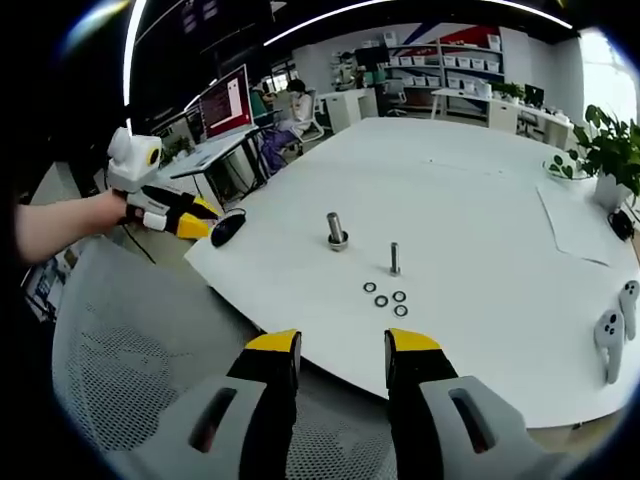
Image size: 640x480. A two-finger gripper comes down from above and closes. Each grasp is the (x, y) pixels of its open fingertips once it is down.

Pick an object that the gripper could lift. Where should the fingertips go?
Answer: [[325, 237], [346, 223]]

